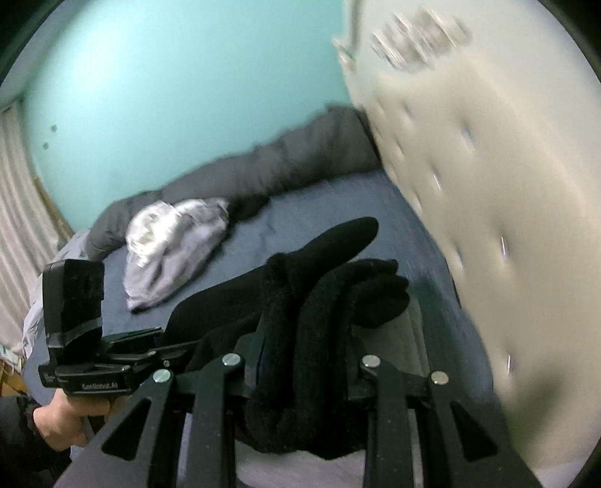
Question: camera to the spot at pixel 354,347 distance pls
Answer: Roughly 92 mm.

Question: depth of the blue bed seen at 331,203
Answer: That's 667 mm.

Question: From where the camera stands, is the pale crumpled cloth seen at 173,240 or the grey rolled duvet seen at 263,169 closer?
Answer: Should be the pale crumpled cloth.

Question: What's the distance from my viewpoint to the teal wall seen at 169,94?
Answer: It's 852 mm away.

Question: Looking at this photo, would you say the spot at pixel 471,119 is nearer to the camera than the spot at pixel 405,183? Reply YES or NO.
Answer: YES

